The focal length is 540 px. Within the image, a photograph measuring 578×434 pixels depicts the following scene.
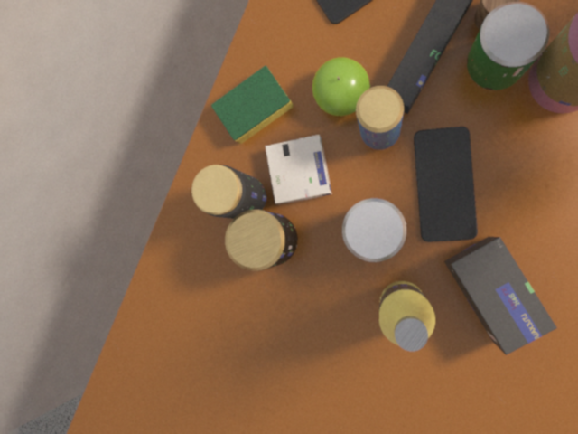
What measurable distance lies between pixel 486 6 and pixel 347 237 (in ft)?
1.084

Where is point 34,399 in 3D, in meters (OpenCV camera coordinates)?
(-0.549, 0.393, 1.172)

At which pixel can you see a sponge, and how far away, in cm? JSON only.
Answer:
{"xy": [252, 105], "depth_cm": 73.6}

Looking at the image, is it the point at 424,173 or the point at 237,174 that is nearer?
the point at 237,174

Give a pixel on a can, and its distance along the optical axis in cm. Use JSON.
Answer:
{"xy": [379, 117], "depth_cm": 60.7}

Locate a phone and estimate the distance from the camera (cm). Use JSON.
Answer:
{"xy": [445, 184], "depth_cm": 71.4}

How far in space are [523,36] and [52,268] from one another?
2.872 ft

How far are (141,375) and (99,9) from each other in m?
0.563

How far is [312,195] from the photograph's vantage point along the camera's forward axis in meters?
0.724

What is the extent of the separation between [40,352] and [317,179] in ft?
2.448

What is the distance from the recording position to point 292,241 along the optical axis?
0.702 metres

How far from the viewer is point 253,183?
69.5cm

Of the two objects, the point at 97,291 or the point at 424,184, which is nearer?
the point at 424,184

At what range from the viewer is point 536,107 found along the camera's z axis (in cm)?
70.6

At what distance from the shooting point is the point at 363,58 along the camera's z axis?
746mm

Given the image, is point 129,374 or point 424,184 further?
point 129,374

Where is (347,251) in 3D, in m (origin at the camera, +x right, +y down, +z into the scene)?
(0.080, 0.048, 0.741)

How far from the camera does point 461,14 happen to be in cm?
68.4

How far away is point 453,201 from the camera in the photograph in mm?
712

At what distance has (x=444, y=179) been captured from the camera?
714 millimetres
